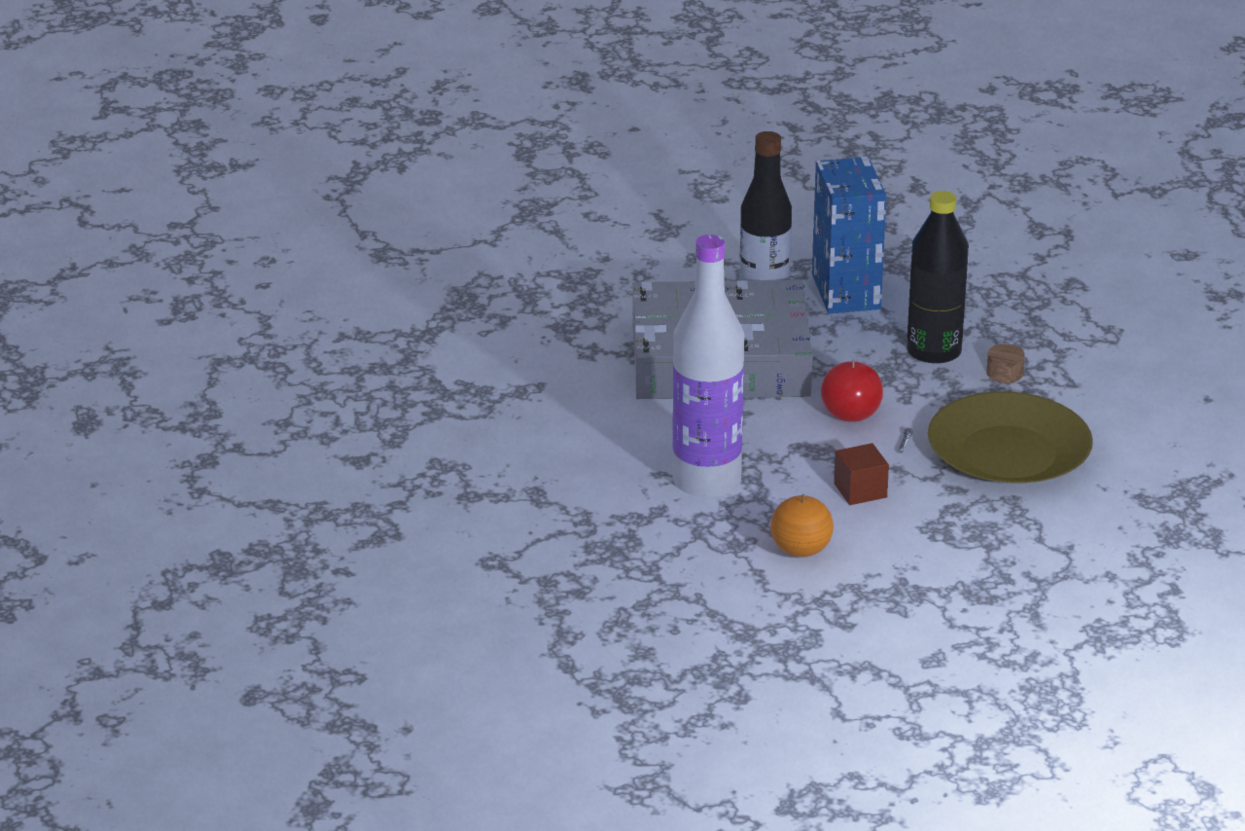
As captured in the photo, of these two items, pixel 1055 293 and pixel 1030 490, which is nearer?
pixel 1030 490

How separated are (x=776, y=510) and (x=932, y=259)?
425 mm

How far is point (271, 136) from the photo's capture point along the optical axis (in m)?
4.196

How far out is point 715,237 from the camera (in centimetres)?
337.8

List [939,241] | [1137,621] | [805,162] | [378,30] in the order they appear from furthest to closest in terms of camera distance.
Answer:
[378,30] → [805,162] → [939,241] → [1137,621]

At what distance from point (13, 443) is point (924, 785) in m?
1.144

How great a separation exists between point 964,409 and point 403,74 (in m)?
1.095

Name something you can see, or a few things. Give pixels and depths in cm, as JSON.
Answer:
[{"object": "block", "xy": [861, 474], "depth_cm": 347.3}, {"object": "cylinder", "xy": [1005, 363], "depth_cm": 368.1}]

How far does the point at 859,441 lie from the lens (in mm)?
3596

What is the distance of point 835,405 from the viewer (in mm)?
3598

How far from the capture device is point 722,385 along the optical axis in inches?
135.01

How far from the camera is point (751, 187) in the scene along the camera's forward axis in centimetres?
373.9

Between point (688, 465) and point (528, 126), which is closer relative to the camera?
point (688, 465)

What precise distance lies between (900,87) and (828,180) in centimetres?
57.6

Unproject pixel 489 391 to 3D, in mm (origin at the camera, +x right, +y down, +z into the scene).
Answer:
(-153, -27, 3684)

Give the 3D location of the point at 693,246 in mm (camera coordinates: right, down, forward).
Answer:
(88, -208, 3956)

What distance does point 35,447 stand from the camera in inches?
141.37

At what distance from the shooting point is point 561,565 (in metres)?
3.400
